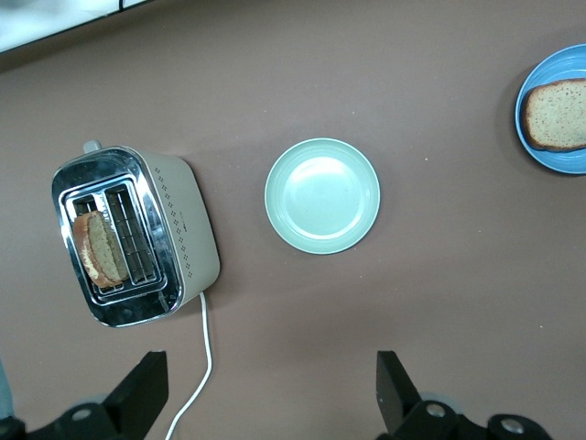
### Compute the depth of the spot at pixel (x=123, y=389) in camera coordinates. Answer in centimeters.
11.8cm

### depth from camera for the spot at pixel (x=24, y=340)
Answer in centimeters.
73.3cm

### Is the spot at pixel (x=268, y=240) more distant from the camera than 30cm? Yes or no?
yes

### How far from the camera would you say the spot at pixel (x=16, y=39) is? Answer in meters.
0.661m

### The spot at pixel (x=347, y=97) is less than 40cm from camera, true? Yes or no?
no

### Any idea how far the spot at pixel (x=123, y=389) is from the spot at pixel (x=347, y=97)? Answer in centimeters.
58.3cm

